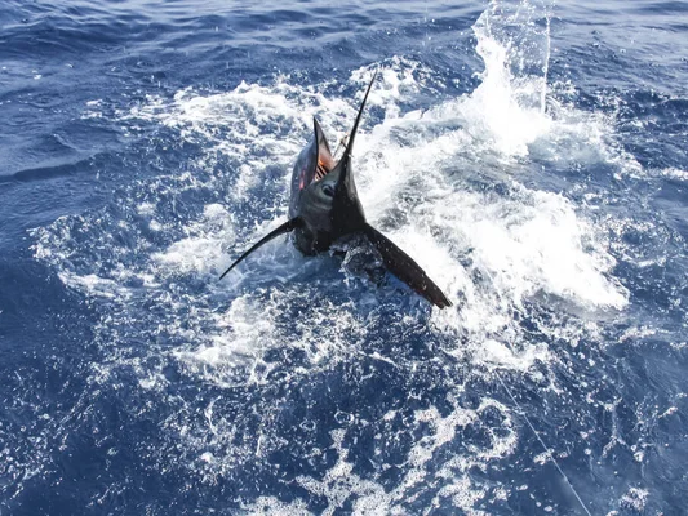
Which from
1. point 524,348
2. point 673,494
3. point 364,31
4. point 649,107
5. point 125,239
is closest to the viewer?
point 673,494

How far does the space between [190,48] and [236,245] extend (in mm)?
9362

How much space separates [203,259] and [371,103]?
642 centimetres

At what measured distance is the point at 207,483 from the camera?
5.33 metres

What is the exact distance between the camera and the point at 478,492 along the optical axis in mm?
5305

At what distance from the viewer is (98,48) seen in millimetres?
15334

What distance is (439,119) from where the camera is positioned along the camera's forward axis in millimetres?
12251

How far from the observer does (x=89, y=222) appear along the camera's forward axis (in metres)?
8.58

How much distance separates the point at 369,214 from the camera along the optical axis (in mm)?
9181

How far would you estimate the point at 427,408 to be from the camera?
6.08 m

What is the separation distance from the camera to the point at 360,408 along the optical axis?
6.09 m

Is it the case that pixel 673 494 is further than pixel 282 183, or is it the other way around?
pixel 282 183

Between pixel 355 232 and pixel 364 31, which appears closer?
pixel 355 232

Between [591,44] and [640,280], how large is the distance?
10492 mm

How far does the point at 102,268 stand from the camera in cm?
783

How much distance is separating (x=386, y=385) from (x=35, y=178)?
7292 mm

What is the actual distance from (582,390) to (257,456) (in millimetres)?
3494

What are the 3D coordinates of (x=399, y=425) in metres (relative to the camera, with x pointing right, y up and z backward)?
(0.56, -1.68, -5.90)

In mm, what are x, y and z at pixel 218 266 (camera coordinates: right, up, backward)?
(-1743, -117, -8117)

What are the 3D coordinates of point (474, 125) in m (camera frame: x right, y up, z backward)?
(2.66, 2.71, -12.02)

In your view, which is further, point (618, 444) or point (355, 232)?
point (355, 232)

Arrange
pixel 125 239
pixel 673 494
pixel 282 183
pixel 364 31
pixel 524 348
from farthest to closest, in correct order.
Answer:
1. pixel 364 31
2. pixel 282 183
3. pixel 125 239
4. pixel 524 348
5. pixel 673 494

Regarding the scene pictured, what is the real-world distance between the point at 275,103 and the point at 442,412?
8.48m
